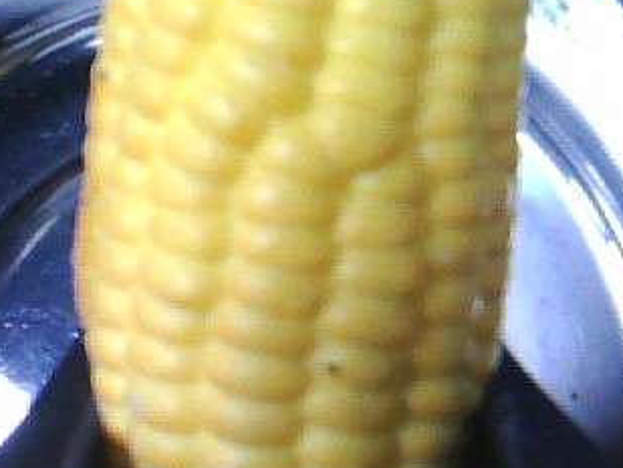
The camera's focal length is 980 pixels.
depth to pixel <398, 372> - 7.9 centimetres
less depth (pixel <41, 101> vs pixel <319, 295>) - pixel <319, 295>
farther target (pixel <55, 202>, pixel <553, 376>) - pixel <55, 202>
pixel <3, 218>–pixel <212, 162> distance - 14.3 centimetres
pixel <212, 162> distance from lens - 7.4 centimetres
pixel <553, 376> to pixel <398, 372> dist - 10.7 centimetres
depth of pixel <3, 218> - 20.5 centimetres
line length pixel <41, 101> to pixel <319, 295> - 14.3 centimetres
